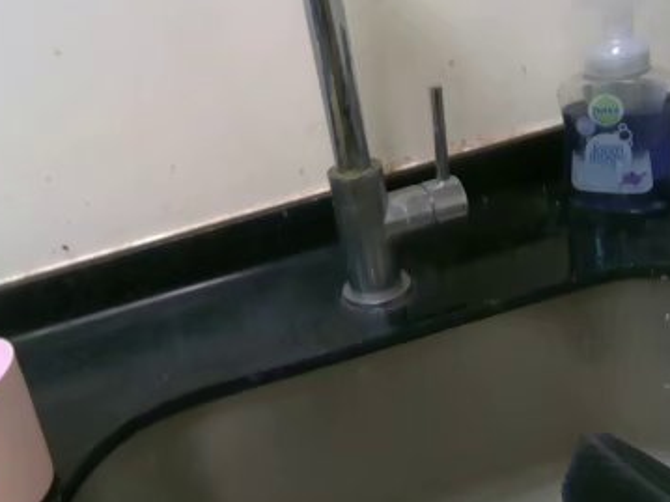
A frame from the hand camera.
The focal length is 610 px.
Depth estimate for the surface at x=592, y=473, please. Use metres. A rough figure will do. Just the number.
0.10
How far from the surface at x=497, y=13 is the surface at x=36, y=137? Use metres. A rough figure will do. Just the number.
0.40
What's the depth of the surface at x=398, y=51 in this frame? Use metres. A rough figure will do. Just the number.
0.52
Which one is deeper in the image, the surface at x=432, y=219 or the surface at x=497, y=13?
surface at x=497, y=13
